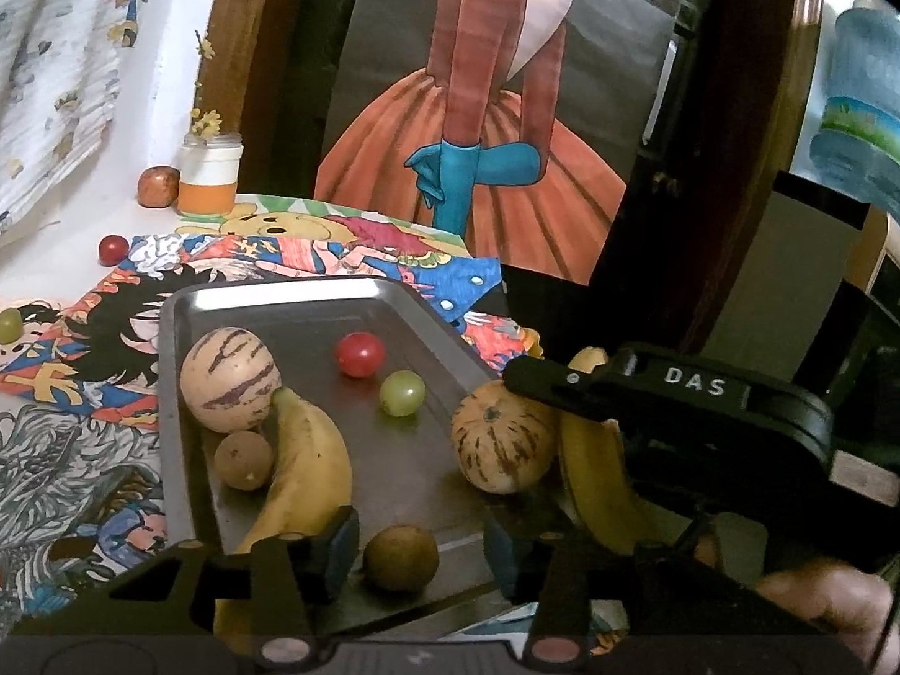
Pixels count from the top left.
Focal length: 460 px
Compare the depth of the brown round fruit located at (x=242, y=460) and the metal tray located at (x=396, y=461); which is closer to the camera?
The brown round fruit, I think.
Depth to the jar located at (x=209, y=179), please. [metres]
About 0.480 metres from the camera.
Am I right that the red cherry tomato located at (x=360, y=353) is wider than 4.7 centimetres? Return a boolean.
false
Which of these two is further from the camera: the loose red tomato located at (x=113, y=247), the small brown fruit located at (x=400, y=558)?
The loose red tomato.
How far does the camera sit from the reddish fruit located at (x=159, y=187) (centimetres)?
Roughly 49.6 centimetres from the viewpoint.
